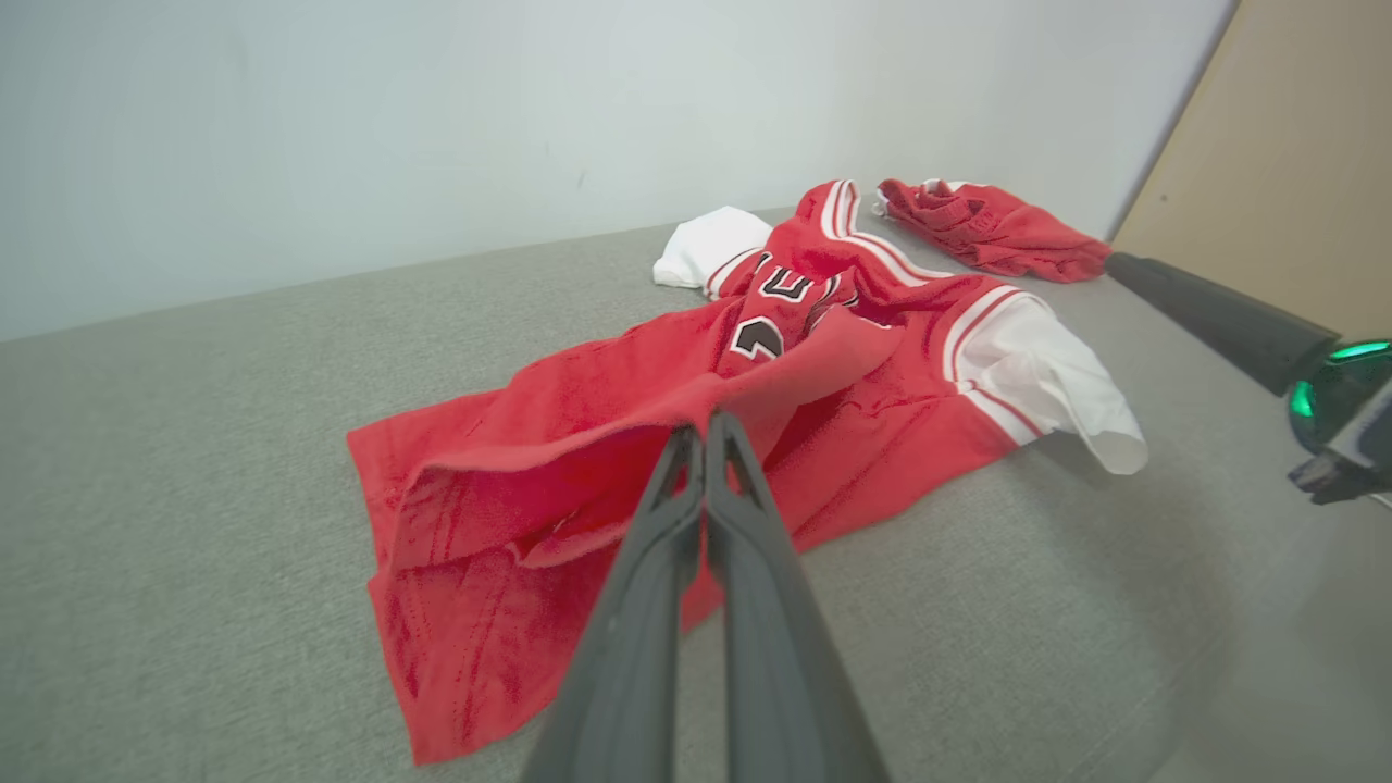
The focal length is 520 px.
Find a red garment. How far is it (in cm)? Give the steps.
Position in the image: (969, 219)
Endpoints: (886, 179), (1090, 278)
Size in the image = √((1090 − 886)² + (278 − 179)²) = 227 px
Actual size ≈ 20.1 cm
Depth = focal length × actual size ÷ size in the image = 520 × 20.1 ÷ 227 = 46.0 cm
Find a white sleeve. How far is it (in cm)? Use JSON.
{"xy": [712, 237], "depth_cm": 39.0}
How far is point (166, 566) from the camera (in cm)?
19.8
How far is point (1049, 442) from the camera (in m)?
0.30
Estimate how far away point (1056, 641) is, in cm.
21.3
